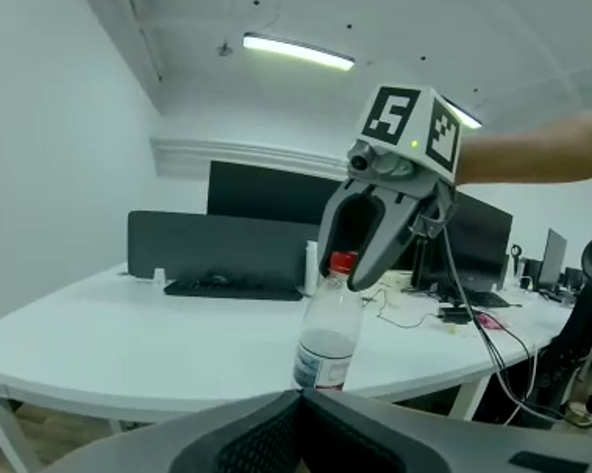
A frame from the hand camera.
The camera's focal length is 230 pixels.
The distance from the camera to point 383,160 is 22 centimetres.
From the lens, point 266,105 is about 340 centimetres away.
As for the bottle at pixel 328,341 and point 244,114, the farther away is point 244,114.
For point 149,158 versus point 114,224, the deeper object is point 149,158.
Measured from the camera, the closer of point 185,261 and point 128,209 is point 185,261.
